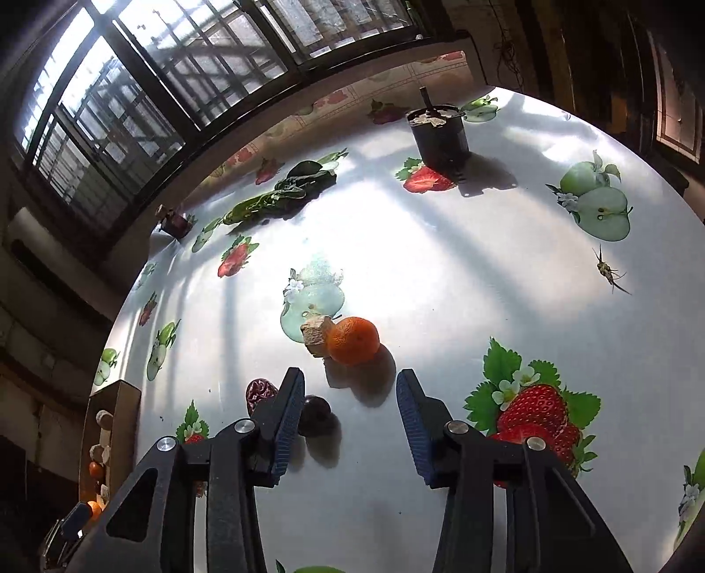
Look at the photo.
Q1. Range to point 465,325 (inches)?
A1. 6.1 inches

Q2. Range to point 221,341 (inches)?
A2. 9.9 inches

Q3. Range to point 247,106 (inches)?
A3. 37.4 inches

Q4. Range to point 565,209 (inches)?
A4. 6.2 inches

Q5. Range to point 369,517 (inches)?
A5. 4.5 inches

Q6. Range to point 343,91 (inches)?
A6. 15.6 inches

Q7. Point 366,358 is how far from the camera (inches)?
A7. 6.2 inches

